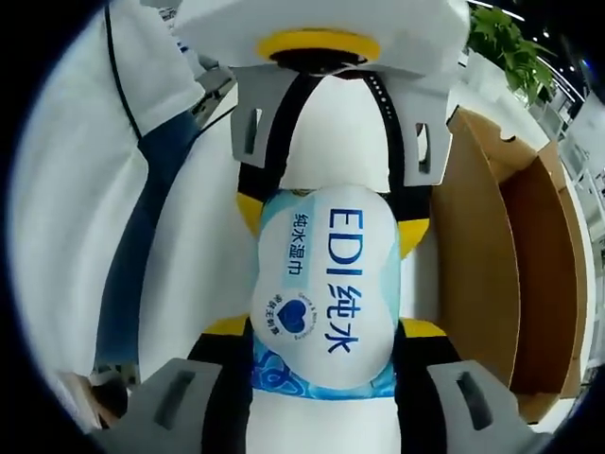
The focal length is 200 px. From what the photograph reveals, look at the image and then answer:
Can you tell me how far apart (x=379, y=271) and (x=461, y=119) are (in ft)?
0.478

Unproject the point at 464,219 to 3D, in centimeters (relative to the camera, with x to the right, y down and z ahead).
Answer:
(11.3, -0.8, 12.2)

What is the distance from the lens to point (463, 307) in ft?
0.349

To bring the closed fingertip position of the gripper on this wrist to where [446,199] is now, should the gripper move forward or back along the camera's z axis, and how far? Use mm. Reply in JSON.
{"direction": "forward", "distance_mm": 23}

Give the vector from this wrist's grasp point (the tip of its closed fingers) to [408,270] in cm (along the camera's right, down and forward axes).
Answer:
(6.8, -2.0, 2.9)

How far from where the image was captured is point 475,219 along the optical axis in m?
0.108

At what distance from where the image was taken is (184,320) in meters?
0.138

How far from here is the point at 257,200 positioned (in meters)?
0.120

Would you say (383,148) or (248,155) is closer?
(248,155)

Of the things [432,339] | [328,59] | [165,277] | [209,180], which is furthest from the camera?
[209,180]

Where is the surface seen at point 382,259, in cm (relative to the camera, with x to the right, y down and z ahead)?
(3.2, 1.4, 9.4)

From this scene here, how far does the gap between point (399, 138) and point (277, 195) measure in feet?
0.251

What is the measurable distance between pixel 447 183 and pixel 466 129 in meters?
0.054

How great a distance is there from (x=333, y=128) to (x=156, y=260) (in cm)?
25.5

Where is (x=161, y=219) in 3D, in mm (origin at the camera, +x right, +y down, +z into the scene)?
(-178, -12, 177)

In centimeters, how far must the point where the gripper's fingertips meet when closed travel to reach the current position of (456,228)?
11.7

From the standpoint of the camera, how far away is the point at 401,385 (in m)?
0.063

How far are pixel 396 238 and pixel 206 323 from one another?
0.528ft

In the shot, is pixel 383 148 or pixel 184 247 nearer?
pixel 184 247

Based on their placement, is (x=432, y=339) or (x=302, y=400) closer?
(x=432, y=339)

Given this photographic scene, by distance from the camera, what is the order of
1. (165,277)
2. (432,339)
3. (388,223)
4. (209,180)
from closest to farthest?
(432,339) < (388,223) < (165,277) < (209,180)

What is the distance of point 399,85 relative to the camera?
0.064 m

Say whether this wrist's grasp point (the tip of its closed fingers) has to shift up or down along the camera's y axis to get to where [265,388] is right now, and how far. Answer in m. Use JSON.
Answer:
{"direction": "down", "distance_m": 0.034}

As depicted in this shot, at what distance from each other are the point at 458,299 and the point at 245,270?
17.3 centimetres

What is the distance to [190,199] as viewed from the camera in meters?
0.187

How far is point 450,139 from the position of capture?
0.239ft

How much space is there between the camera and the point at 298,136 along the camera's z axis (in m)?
0.217
